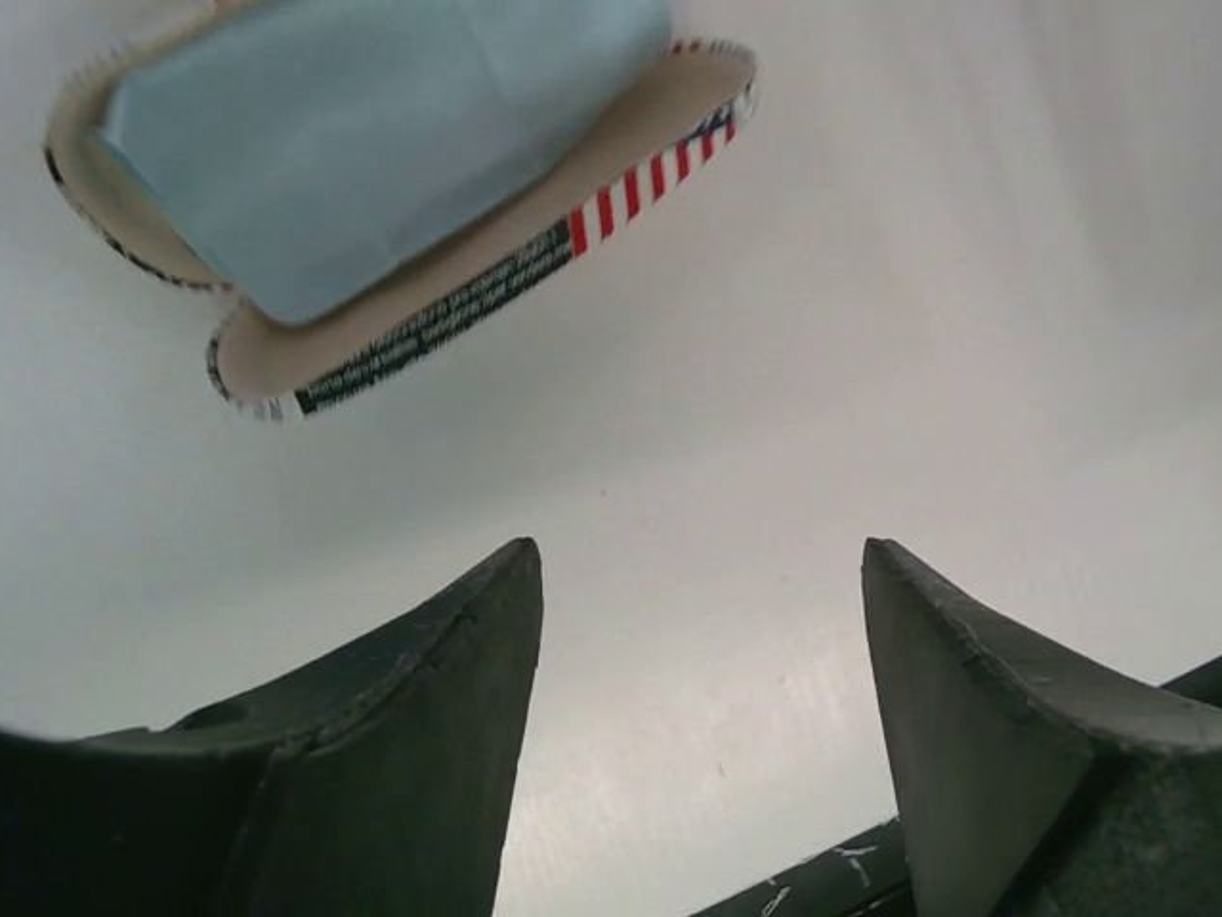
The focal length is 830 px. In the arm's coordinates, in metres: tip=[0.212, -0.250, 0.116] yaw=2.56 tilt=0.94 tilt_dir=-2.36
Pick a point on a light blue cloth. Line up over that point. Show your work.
Light blue cloth: pixel (350, 123)
Spot straight below the gripper: (614, 532)
Error right in the image ≈ -0.072 m
Error up in the image ≈ 0.107 m
Image right, in the arm's axes = (cos(yaw), sin(yaw)) = (cos(2.56), sin(2.56)) = (-0.836, 0.549)
Image up, in the arm's axes = (-sin(yaw), cos(yaw)) = (-0.549, -0.836)
Move = error right · image right + error up · image up = -0.072 · (-0.836, 0.549) + 0.107 · (-0.549, -0.836) = (0.001, -0.129) m
Goal = tip + move = (0.212, -0.250) + (0.001, -0.129) = (0.213, -0.379) m
Distance to move = √(0.001² + (-0.129)²) = 0.129 m
Lined up already (within 0.02 m)? 0.129 ≥ 0.02, so no
